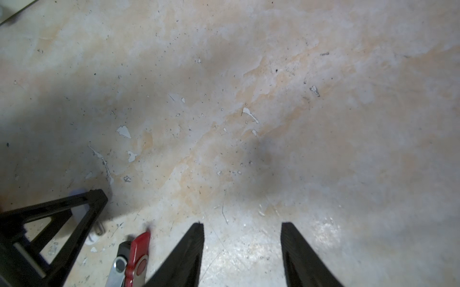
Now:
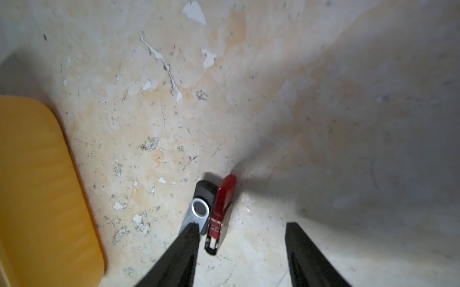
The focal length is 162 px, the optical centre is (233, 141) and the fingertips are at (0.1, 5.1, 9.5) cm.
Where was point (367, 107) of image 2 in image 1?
[214, 177]
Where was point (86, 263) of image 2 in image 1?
out of view
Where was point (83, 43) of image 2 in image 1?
[42, 149]
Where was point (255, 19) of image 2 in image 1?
[156, 135]
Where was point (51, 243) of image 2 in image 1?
out of view
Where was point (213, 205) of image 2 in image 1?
[129, 259]
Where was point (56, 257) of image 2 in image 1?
out of view
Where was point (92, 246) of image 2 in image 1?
out of view
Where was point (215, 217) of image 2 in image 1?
[129, 269]
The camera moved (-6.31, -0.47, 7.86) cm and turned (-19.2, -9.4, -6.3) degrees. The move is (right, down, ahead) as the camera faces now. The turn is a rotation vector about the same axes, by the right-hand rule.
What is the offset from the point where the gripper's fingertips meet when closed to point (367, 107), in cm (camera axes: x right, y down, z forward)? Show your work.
Match in image 1: (214, 177)
Lens distortion: small
Corrected for the turn = (214, 177) rotated by (19.2, 9.4, 6.3) degrees = (240, 121)
Shift in x = 240 - 367 = -127 px
Pixels from centre = 240 - 233 = 7 px
Depth = (focal length · move right - pixels from centre · move ahead) / shift = (162 · (-6.31) - 7 · 7.86) / (-127) = (-1022.22 - 55.02) / (-127) = -1077.24 / (-127) = 8.5 cm
Right of the camera ≈ 7.1 cm
Down from the camera ≈ -1.6 cm
From the fingertips = (right, down, depth) - fingertips = (7.1, -1.6, 8.5) - (0.1, 5.1, 9.5) = (7.0, -6.7, -1.0) cm
Between the fingers? no
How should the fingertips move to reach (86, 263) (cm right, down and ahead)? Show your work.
Match in image 1: out of view, so can't triangulate
Depth ≈ 17.4 cm
Right of the camera ≈ -16.0 cm
Down from the camera ≈ 12.4 cm
From the fingertips = (right, down, depth) - fingertips = (-16.0, 12.4, 17.4) - (0.1, 5.1, 9.5) = (-16.1, 7.3, 7.9) cm
Between the fingers? no
